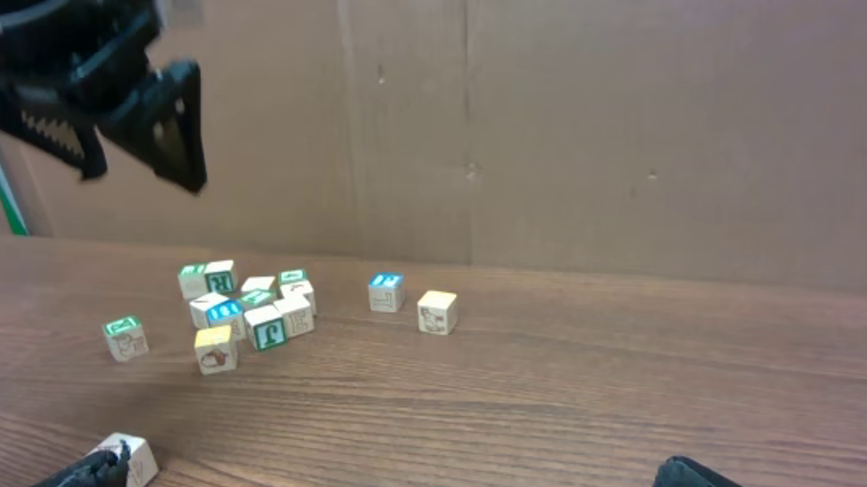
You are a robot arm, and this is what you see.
Which sideways nudge to the small cube at (437, 304) is the risky one with the white cube at (143, 468) nearby, right or left from the camera's view?
left

When adding a border on one side to centre the white cube at (143, 468), which side is left without a border, right or left?
right

Of two statements, 'the spoon-marked cube at (215, 340) is left of the centre' and 'the spoon-marked cube at (215, 340) is right of the centre', which is false, the first or the second?
the second

